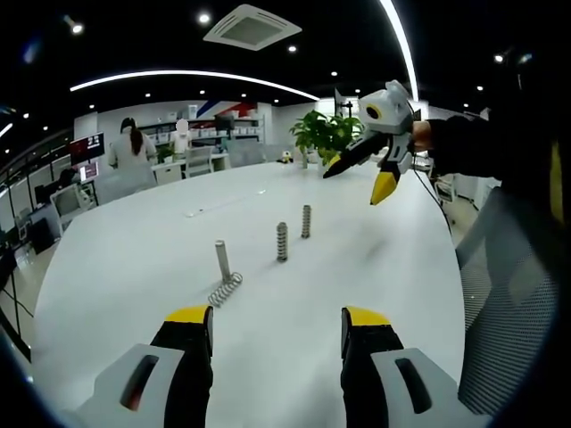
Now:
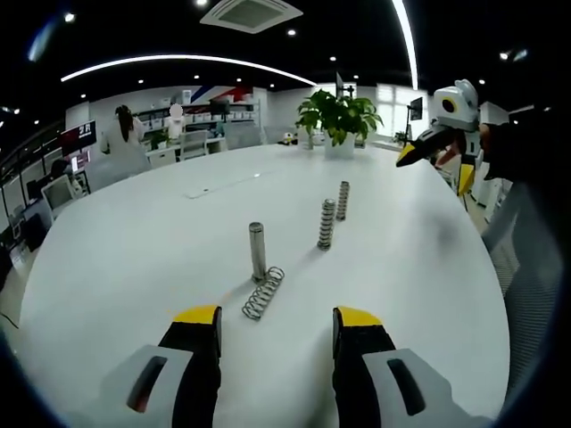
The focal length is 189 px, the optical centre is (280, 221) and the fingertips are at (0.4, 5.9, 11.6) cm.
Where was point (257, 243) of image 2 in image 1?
[221, 255]
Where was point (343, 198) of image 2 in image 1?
[306, 219]
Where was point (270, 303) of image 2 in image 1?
[228, 298]
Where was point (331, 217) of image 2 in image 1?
[284, 236]
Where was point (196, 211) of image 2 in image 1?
[192, 228]
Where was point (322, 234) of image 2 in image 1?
[279, 249]
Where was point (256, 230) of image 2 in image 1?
[219, 245]
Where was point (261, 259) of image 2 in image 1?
[226, 266]
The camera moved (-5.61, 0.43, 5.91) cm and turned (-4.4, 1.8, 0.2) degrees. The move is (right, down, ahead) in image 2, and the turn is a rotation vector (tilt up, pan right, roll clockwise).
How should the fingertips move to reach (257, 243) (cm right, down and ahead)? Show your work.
Match in image 1: (221, 255)
Lens distortion: too large to triangulate
Depth by eye ≈ 14.8 cm
Right of the camera = (x − centre x) × depth ÷ focal length = (257 − 280) × 14.8 ÷ 189 = -1.8 cm
Down from the camera = (y − centre y) × depth ÷ focal length = (243 − 221) × 14.8 ÷ 189 = 1.7 cm
Offset = (right, down, depth) − fingertips = (-1.8, 1.7, 14.8) − (0.4, 5.9, 11.6) = (-2.2, -4.2, 3.2) cm
If I closed now, would that point be between the fingertips? no
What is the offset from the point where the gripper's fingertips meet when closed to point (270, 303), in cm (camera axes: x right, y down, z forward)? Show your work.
Match in image 1: (228, 298)
Lens distortion: too large to triangulate
Depth by eye ≈ 14.8 cm
Right of the camera ≈ -0.9 cm
Down from the camera ≈ 6.8 cm
Offset = (right, down, depth) − fingertips = (-0.9, 6.8, 14.8) − (0.4, 5.9, 11.6) = (-1.3, 0.9, 3.2) cm
If I closed now, would that point be between the fingertips? no
